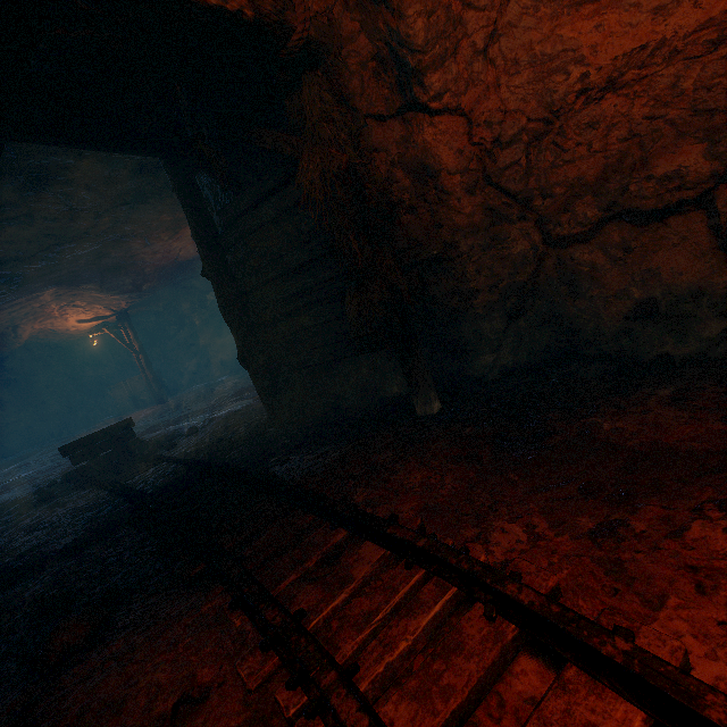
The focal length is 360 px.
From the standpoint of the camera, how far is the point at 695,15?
246 cm

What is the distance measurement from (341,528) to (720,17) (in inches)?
167

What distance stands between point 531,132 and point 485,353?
7.43ft

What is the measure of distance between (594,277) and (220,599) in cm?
401

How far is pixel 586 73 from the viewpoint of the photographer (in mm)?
2850

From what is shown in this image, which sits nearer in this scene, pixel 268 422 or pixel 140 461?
pixel 268 422

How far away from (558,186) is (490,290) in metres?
1.15

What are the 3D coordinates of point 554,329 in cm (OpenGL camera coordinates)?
(211, 37, -401)

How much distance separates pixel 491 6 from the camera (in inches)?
118

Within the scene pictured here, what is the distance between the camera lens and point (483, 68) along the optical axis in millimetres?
3184

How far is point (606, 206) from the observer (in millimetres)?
3240

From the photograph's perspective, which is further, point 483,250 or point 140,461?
point 140,461

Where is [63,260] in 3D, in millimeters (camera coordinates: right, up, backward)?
(-7529, 2576, -9109)

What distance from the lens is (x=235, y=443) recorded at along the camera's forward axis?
217 inches

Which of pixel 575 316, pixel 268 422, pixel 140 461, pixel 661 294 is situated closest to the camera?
pixel 661 294

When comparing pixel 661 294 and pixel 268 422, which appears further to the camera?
pixel 268 422

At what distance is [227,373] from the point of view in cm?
2056

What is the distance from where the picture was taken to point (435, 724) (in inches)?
46.8

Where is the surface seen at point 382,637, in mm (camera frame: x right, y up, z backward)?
(80, -1167, -1547)

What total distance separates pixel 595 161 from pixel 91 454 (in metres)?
8.34

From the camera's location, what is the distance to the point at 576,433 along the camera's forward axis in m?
2.83

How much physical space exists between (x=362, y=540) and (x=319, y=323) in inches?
124

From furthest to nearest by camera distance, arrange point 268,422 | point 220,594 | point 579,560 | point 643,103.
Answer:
point 268,422, point 643,103, point 220,594, point 579,560
